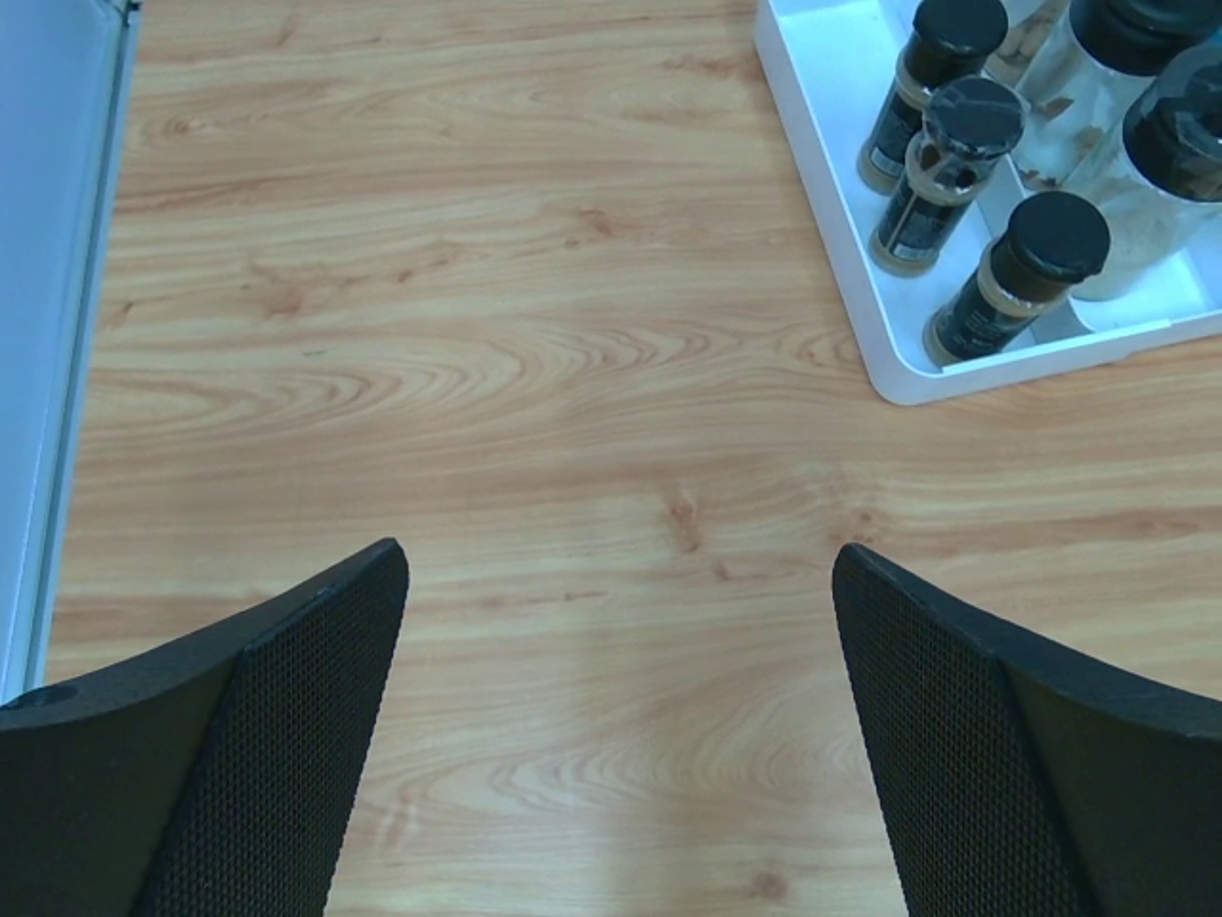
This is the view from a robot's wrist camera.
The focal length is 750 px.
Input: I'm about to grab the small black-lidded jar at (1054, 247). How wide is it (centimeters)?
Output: 3.7
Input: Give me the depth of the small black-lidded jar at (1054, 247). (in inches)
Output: 11.7
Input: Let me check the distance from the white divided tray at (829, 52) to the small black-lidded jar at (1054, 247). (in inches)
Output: 9.2
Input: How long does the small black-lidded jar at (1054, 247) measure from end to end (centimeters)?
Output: 10.3
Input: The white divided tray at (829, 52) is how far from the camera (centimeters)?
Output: 45.5
